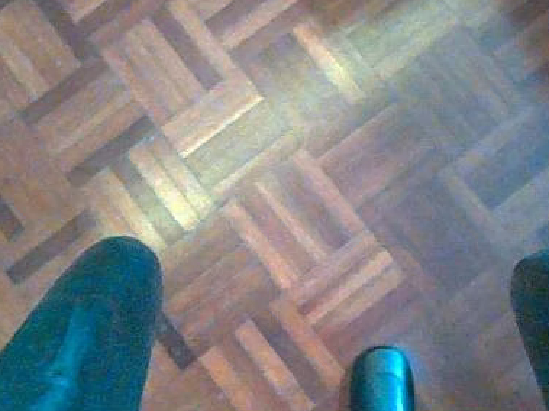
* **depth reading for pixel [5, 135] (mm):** 731
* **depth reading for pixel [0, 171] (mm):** 723
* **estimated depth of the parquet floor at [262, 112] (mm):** 713
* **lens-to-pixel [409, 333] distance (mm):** 654
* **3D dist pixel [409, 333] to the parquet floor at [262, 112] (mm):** 312
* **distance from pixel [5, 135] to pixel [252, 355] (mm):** 404
